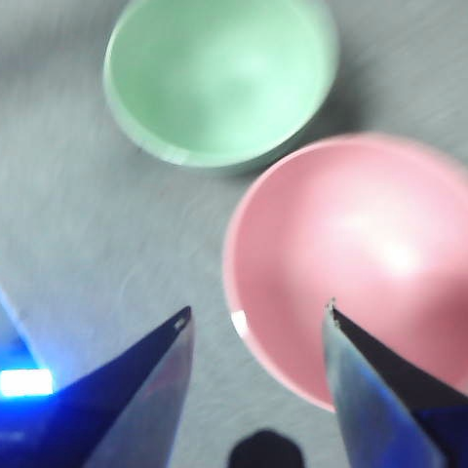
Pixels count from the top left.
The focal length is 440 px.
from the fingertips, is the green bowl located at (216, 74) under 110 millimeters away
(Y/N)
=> N
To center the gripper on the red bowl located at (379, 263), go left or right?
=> right
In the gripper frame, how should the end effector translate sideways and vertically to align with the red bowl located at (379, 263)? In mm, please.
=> right by 83, then down by 56
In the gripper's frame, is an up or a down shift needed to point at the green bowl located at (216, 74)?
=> up
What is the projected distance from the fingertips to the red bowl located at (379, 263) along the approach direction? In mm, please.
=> 157
